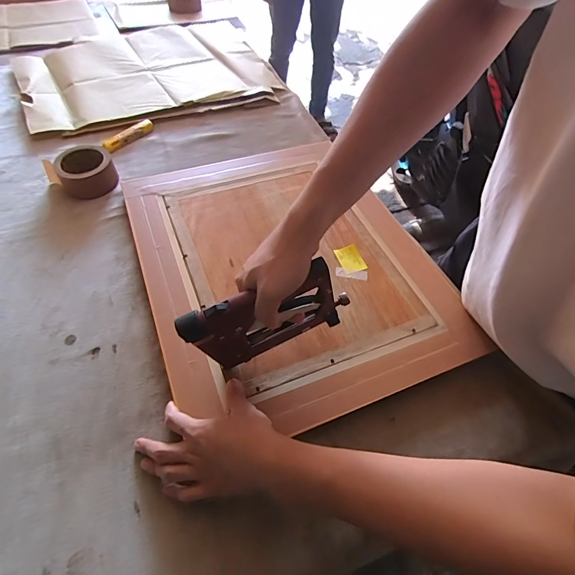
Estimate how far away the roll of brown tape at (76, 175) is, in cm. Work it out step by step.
Edges: (45, 173), (118, 173)
Actual size: about 13.4 cm
Size in pixels = 118 - 45 = 73 px
Focal length: about 370 px
Distance from the camera = focal length * actual size / size in pixels = 370 * 13.4 / 73 = 67.9 cm
